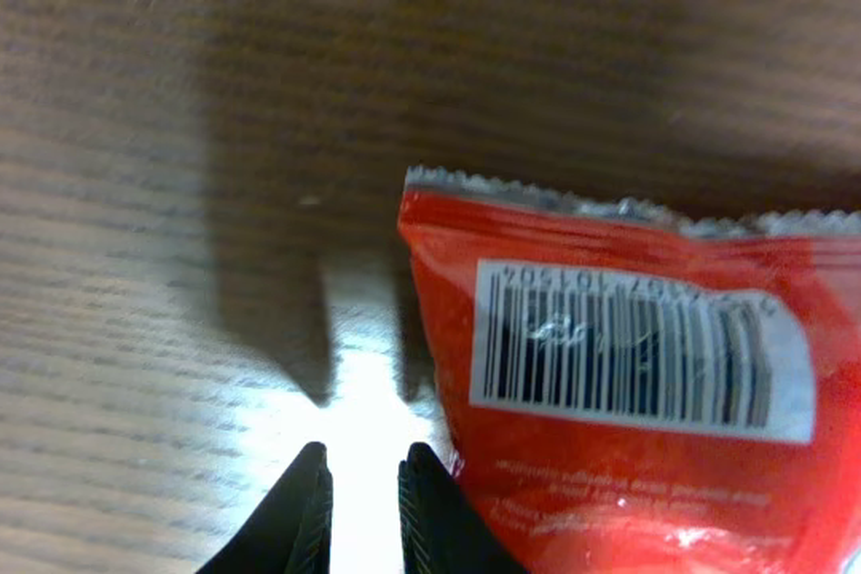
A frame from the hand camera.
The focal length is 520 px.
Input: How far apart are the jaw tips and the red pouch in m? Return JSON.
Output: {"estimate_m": 0.055}
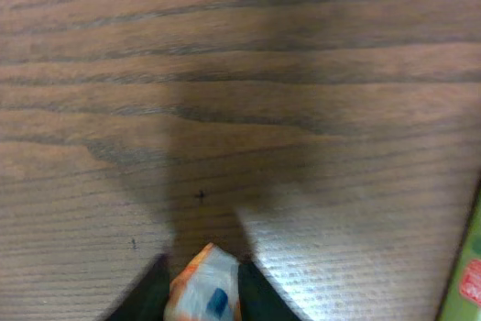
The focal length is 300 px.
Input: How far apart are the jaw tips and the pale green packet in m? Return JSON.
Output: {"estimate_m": 0.105}
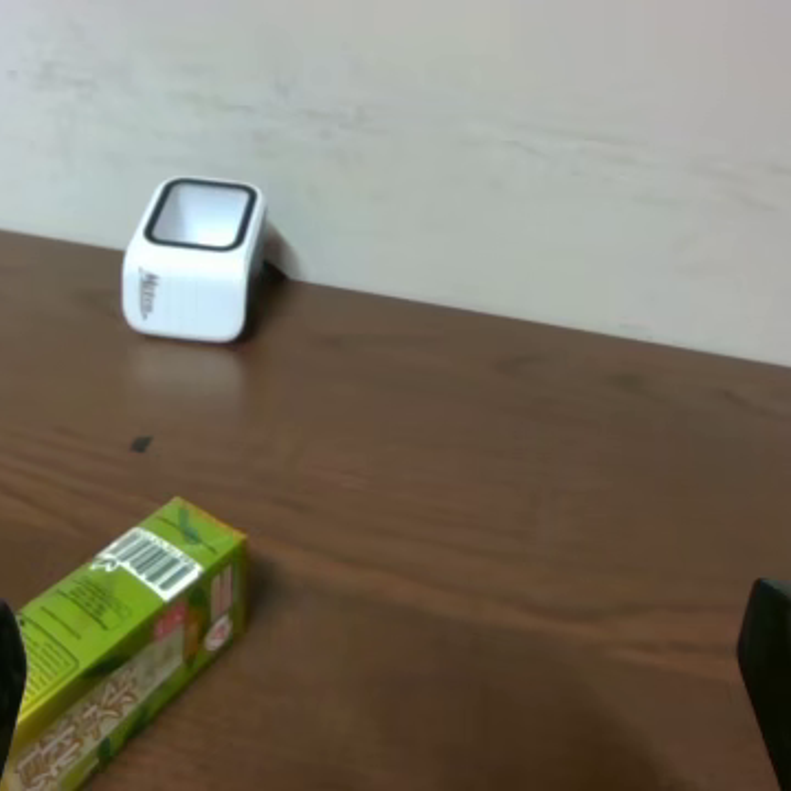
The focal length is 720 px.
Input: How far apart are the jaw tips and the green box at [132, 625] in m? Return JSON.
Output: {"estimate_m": 0.150}
